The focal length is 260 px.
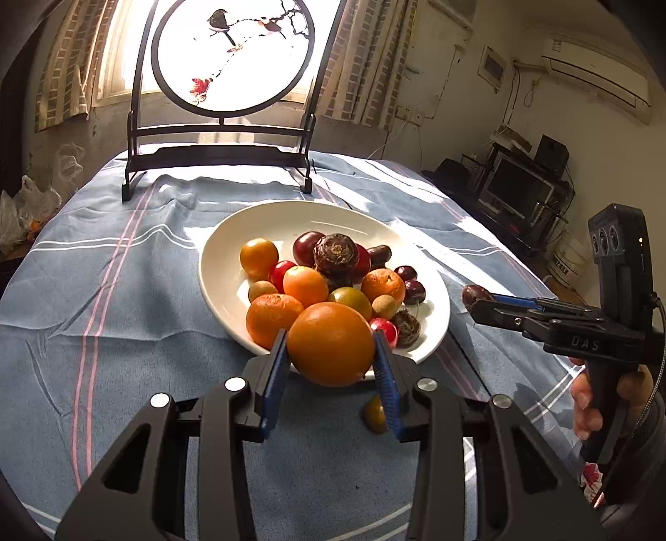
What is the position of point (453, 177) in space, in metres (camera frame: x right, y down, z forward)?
(0.674, -0.522, 1.211)

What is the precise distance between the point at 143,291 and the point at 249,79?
0.40m

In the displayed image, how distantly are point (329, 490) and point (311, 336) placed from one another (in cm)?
11.5

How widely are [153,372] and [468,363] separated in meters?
0.29

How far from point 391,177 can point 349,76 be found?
52.8 centimetres

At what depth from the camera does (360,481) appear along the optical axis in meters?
0.13

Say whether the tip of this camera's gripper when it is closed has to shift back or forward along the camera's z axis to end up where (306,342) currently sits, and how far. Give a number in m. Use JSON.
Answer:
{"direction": "back", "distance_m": 0.032}

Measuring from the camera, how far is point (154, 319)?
17.6 cm

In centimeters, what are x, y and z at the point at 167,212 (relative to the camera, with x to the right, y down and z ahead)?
(-21.2, -8.0, 27.8)

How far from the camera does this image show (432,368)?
217 mm

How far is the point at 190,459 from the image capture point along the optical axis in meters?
0.11

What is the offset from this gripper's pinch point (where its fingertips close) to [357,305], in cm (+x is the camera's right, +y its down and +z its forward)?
(2.2, -0.9, 7.4)

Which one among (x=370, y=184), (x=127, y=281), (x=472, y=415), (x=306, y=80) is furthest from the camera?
(x=306, y=80)

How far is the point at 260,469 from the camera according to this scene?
4.71 inches

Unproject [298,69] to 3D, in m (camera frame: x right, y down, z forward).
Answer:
(-0.061, -0.391, 0.375)

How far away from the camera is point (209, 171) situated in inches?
17.29

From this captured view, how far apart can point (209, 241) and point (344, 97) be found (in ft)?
3.12

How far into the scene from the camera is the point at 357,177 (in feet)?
2.04

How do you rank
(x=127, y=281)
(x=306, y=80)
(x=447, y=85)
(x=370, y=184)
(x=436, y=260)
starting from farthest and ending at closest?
(x=447, y=85), (x=306, y=80), (x=370, y=184), (x=436, y=260), (x=127, y=281)

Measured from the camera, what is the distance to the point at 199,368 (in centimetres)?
15.6

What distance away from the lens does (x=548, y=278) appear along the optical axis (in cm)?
99.3

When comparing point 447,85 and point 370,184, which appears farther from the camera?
point 447,85

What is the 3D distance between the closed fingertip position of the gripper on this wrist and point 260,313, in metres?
0.06

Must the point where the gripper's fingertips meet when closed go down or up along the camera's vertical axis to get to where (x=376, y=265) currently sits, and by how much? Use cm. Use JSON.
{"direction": "up", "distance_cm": 4.4}

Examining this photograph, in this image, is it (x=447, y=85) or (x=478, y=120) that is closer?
(x=447, y=85)

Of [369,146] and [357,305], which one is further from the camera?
[369,146]

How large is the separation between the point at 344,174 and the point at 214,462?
64.0 centimetres
